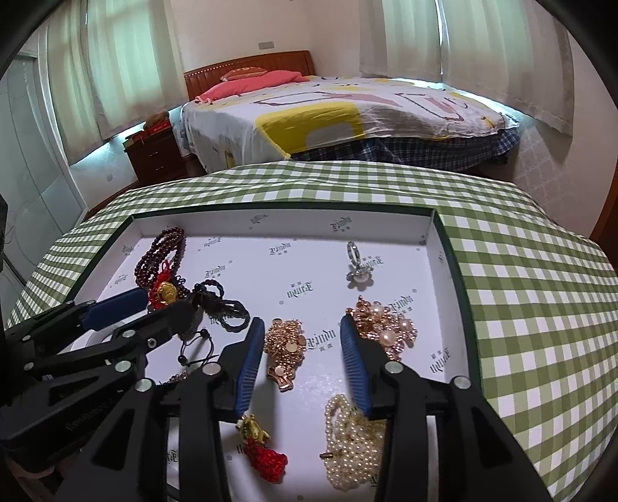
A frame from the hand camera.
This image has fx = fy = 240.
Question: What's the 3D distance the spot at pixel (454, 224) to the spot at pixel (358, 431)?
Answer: 20.0 cm or so.

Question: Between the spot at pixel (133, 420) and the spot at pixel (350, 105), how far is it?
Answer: Roughly 53.0 cm in a straight line.

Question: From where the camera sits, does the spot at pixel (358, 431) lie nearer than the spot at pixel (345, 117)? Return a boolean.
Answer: True

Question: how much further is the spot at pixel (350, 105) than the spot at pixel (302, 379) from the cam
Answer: The spot at pixel (350, 105) sits 26.9 cm further back.

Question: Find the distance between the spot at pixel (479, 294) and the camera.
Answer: About 14.4 cm.

